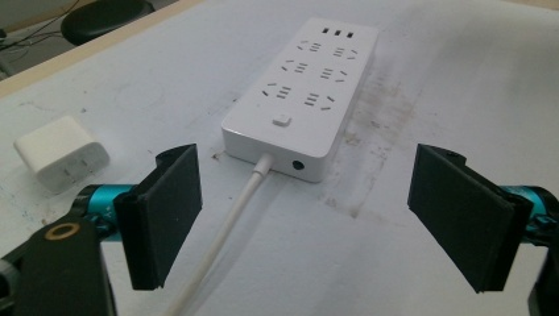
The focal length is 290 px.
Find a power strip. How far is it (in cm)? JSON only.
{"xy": [286, 121], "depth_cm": 22.0}
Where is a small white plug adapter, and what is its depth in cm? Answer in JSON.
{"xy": [62, 154], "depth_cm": 20.9}
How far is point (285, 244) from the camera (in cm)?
18.8
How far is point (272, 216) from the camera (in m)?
0.201
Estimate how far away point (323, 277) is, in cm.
17.3
